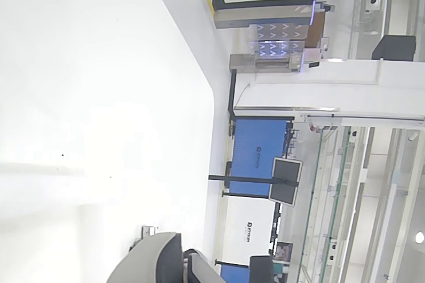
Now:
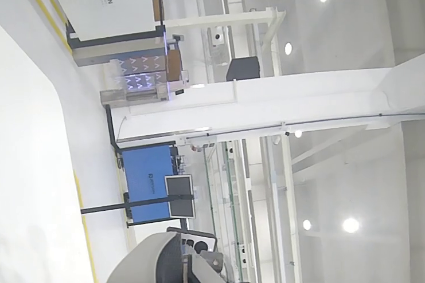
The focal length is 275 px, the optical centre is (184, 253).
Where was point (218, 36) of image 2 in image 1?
[374, 0]
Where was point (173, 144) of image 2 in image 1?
[291, 119]
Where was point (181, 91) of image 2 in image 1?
[316, 64]
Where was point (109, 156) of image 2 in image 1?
[222, 122]
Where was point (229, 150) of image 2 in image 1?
[352, 134]
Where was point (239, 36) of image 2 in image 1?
[399, 4]
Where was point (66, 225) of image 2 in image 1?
[195, 212]
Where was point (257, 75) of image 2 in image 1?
[410, 57]
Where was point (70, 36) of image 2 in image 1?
out of view
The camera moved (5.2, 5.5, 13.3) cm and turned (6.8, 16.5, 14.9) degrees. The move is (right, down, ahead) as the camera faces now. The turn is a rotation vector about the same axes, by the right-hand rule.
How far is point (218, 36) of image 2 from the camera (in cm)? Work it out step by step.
In image 1: (374, 0)
Lens distortion: too large to triangulate
Depth by eye: about 442.1 cm
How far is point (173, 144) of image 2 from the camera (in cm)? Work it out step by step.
In image 1: (291, 119)
Lens distortion: small
With the camera's turn undone = (291, 119) rotated by (-6.8, -16.5, -14.9) degrees = (175, 152)
Shift in y = 152 - 144 = 8 px, too small to triangulate
Depth by eye: about 423.0 cm
